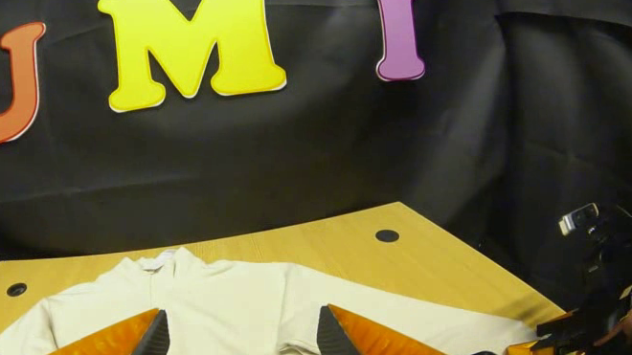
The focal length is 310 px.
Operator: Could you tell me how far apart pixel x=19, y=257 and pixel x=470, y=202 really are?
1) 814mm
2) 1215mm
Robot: 2
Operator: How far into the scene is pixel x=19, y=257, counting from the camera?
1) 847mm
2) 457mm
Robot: 2
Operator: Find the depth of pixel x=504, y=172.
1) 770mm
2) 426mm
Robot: 1
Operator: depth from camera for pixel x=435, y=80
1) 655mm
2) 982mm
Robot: 1
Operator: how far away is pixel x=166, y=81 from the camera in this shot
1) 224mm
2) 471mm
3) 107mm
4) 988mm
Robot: 2
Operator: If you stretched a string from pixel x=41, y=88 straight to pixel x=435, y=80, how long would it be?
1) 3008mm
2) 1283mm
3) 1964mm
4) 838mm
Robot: 4
